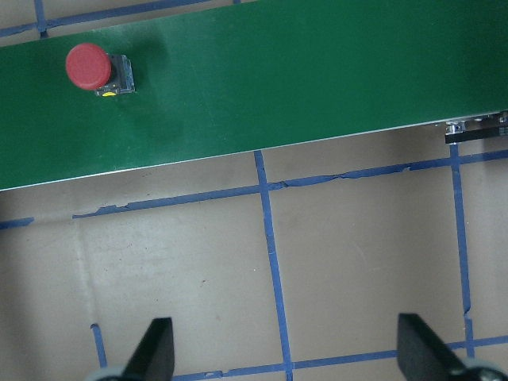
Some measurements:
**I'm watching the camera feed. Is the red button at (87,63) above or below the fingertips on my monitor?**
Above.

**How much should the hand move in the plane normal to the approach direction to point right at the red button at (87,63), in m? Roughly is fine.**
Left: 0.17 m and up: 0.15 m.

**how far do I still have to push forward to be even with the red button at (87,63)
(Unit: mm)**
198 mm.

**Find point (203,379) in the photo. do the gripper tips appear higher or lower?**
Higher.

